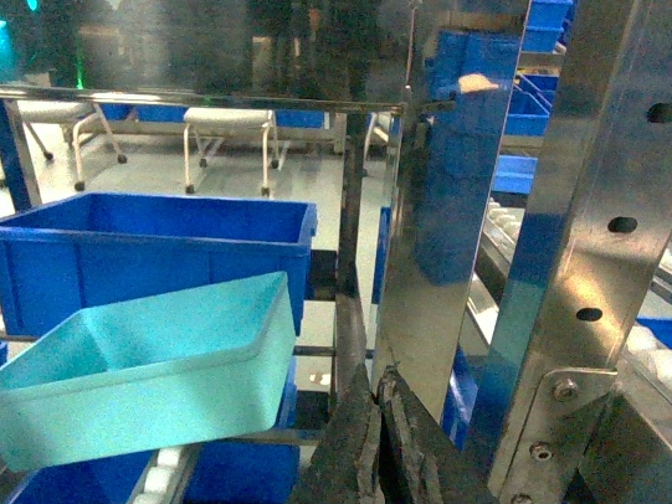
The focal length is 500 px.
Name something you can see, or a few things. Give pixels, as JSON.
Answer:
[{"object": "bin", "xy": [133, 378]}]

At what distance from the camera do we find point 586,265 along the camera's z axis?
23.2 centimetres

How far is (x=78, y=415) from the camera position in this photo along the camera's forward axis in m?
0.491

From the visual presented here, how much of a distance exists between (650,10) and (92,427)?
1.796 feet

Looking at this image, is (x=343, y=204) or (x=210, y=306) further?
(x=343, y=204)

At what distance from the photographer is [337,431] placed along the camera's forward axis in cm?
7.7

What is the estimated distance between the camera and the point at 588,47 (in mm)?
207

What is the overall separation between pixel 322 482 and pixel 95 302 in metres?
0.761

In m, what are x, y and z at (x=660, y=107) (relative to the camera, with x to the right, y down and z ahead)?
(0.127, -0.057, 0.197)

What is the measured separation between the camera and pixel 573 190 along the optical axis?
8.61 inches

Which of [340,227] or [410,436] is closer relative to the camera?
[410,436]

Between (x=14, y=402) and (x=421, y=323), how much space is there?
0.464 m

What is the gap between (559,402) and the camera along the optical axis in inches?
10.68

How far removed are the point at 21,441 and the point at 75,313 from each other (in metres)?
0.238

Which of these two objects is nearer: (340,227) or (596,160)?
(596,160)

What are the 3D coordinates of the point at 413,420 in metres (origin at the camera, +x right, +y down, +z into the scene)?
(0.013, 0.028, 0.080)

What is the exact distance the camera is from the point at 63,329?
0.670 m

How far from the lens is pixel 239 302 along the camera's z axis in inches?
27.41
